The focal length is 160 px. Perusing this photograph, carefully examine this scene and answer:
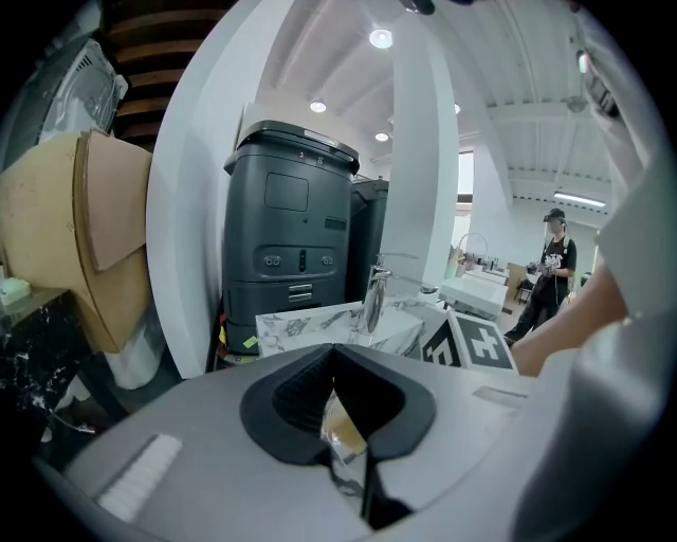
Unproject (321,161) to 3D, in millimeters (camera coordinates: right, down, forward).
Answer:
(-59, -428, 558)

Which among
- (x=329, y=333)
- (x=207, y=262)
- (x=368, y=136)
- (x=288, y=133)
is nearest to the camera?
(x=329, y=333)

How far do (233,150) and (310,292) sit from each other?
1.369 m

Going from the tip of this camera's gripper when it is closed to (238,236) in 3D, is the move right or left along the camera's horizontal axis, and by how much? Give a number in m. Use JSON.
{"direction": "left", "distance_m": 0.345}

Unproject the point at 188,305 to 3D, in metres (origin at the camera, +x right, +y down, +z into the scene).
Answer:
(-0.506, 0.123, 0.427)

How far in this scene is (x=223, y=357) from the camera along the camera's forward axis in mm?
568

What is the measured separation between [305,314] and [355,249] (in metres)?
0.779

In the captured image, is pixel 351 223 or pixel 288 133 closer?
pixel 288 133

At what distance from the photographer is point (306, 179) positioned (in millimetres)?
546

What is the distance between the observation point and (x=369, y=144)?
495.5cm

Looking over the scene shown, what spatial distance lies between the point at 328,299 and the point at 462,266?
1.080m

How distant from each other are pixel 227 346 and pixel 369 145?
22.414ft

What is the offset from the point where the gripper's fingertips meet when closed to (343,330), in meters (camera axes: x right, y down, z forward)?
(0.008, 0.080, 0.224)

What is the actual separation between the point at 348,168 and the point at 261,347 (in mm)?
739

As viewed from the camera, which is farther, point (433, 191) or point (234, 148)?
point (234, 148)

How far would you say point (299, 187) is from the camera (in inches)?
21.29

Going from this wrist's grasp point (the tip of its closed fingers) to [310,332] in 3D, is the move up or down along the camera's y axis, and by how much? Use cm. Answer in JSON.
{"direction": "down", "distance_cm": 7.6}

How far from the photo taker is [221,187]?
84.9 cm

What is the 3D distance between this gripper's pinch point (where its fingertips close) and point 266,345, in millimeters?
151

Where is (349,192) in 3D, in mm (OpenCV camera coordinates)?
(62, -355, 685)

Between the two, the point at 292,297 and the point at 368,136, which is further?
the point at 368,136

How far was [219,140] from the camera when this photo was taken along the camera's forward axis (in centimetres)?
59.4

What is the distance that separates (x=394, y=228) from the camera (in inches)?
25.72

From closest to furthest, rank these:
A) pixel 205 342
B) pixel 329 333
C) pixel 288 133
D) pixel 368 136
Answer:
pixel 329 333 → pixel 288 133 → pixel 205 342 → pixel 368 136

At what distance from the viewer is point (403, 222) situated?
607 millimetres

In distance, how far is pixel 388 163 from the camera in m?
5.538

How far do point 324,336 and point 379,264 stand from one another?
182mm
